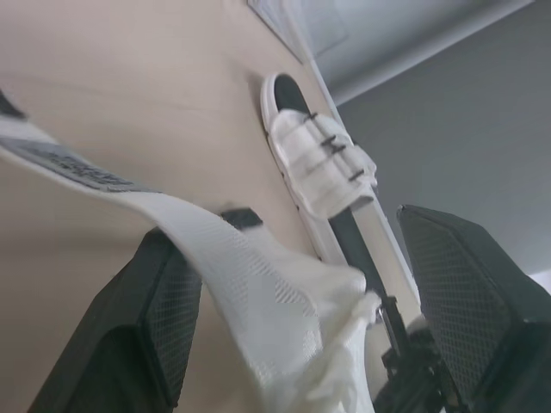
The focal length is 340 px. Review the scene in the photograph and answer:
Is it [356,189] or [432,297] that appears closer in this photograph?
[432,297]

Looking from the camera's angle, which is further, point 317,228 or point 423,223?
point 317,228

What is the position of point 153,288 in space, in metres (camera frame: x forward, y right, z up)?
(0.063, -0.023, -0.015)

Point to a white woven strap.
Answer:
[250,276]

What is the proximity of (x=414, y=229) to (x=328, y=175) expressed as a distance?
21.7 cm

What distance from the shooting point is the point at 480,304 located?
0.064 m

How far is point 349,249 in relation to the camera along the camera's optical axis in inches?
12.71

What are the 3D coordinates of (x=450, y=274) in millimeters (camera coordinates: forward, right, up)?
(74, 38, -15)

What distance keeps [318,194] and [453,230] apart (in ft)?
0.771

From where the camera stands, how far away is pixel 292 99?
33.3 cm

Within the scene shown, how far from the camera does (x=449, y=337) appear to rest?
0.075m

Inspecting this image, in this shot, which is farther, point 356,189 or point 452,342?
point 356,189

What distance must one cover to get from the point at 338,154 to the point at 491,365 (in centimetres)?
25.7

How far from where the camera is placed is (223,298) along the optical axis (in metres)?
0.076

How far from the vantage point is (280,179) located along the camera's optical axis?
0.332m

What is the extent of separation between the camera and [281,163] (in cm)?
32.0

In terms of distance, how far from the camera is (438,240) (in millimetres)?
79
